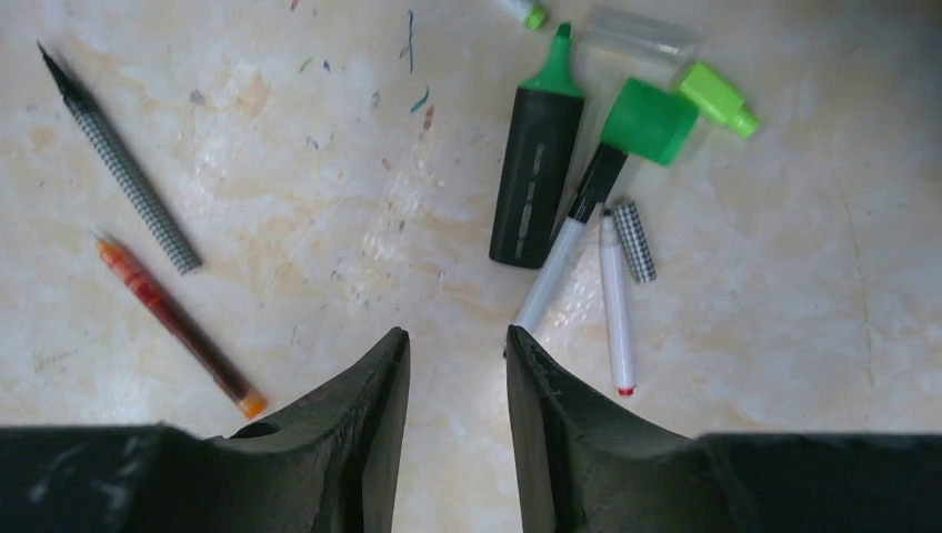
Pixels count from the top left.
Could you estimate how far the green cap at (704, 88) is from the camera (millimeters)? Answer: Somewhere near 184 millimeters.
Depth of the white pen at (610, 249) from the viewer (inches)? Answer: I'd say 8.1 inches.
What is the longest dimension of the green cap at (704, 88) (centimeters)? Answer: Maybe 3.5 centimeters.
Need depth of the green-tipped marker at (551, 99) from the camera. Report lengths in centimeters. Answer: Depth: 18.7 centimeters.
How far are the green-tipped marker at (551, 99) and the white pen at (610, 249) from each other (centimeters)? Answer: That's roughly 6.7 centimeters.
